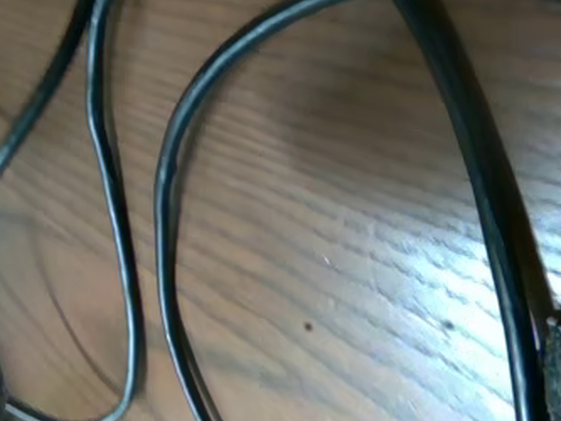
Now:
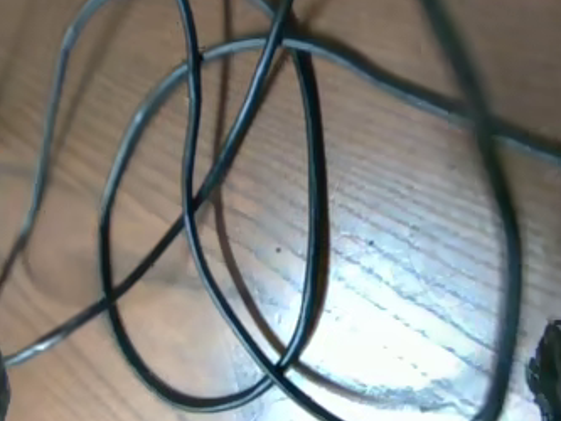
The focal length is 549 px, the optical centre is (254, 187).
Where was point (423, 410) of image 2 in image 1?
out of view
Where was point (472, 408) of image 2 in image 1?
out of view
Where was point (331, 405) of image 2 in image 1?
out of view
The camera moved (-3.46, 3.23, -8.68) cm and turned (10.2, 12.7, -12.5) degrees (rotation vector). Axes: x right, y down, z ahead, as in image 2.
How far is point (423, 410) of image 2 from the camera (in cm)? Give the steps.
In image 1: out of view, so can't triangulate
Depth by eye ≈ 18.5 cm
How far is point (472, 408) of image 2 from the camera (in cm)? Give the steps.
In image 1: out of view, so can't triangulate
Depth by eye ≈ 17.6 cm
